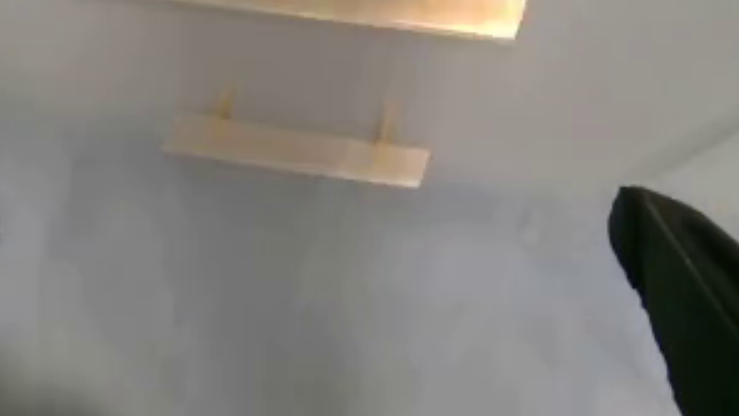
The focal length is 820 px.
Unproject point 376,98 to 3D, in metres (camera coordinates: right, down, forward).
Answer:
(0.002, -0.054, 0.407)

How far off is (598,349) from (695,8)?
0.400 metres

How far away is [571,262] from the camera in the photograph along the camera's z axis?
64.7 centimetres

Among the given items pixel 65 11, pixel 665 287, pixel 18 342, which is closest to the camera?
pixel 665 287

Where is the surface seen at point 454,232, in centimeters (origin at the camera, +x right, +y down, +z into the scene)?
(6.2, 2.0, 64.6)

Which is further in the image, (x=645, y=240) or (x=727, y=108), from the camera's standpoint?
(x=727, y=108)

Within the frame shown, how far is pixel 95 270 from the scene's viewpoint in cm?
62.9

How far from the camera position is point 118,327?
24.50 inches

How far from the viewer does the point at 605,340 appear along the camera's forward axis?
639 millimetres

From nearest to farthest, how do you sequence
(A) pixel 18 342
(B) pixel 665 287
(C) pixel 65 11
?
(B) pixel 665 287, (C) pixel 65 11, (A) pixel 18 342

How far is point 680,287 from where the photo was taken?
11.5 cm

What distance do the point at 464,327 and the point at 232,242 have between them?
0.190m

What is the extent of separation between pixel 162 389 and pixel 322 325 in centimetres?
13.5

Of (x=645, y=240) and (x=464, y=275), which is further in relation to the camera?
(x=464, y=275)

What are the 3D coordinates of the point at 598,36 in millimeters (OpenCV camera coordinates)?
(81, -62, 310)

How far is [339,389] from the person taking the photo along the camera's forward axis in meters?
0.622

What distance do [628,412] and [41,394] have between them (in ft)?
1.473

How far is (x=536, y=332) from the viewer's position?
637 millimetres

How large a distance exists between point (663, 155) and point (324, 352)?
297mm

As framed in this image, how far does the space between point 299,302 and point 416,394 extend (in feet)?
0.370

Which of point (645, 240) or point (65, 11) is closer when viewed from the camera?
point (645, 240)

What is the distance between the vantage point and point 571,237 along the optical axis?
2.133ft

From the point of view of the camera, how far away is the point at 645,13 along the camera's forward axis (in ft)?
0.949
